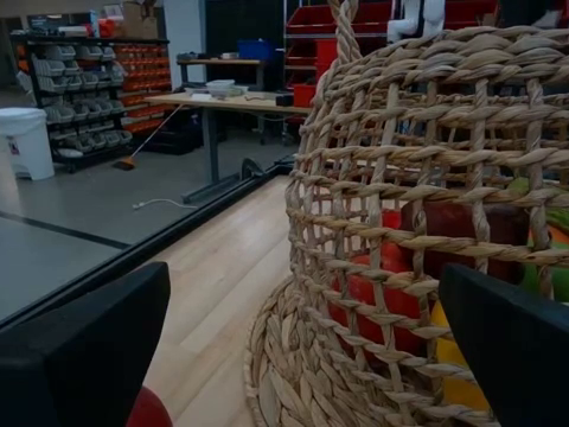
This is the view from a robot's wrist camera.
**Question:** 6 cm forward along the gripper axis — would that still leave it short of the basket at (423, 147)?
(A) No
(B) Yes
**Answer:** B

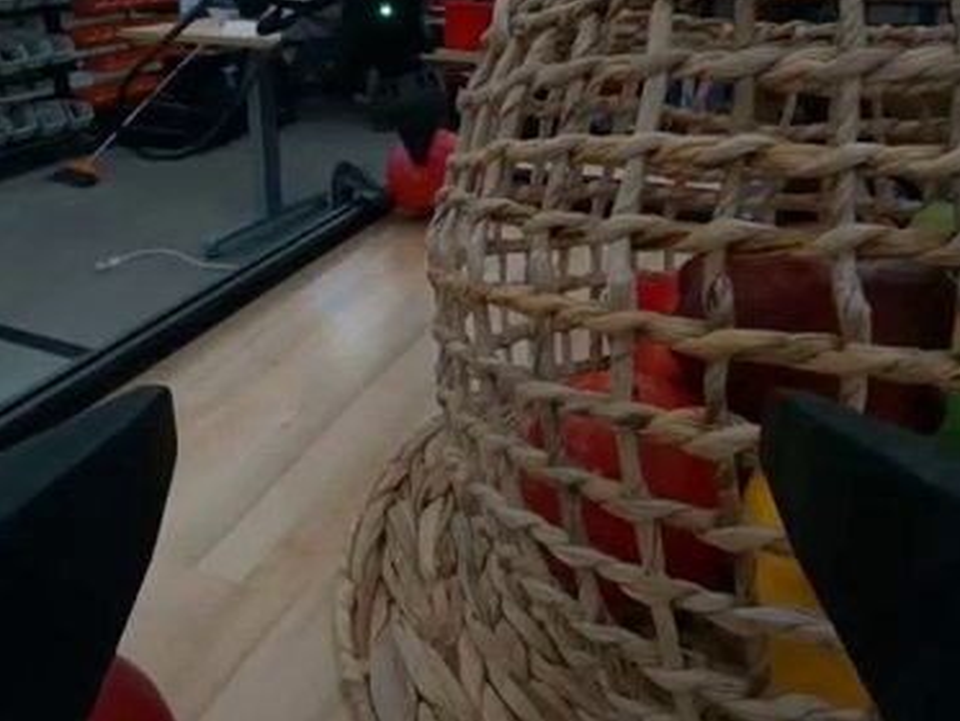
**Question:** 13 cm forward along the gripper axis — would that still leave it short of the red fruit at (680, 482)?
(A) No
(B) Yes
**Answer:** A

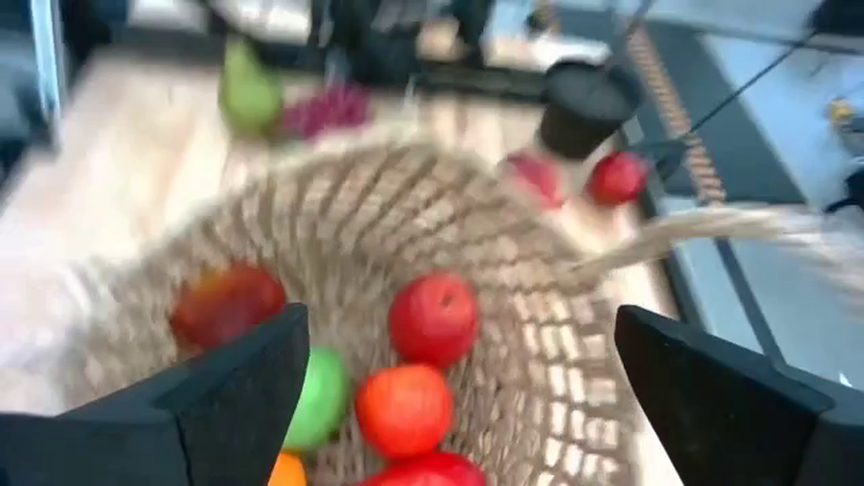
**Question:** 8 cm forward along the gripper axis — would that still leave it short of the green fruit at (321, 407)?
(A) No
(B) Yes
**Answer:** B

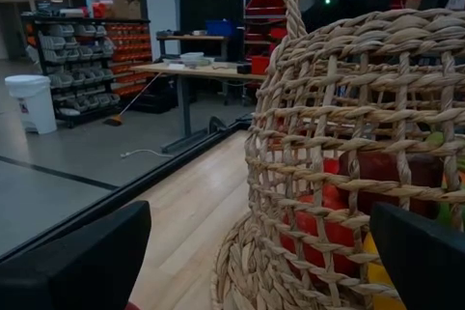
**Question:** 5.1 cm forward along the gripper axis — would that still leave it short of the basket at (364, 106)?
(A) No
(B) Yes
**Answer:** B

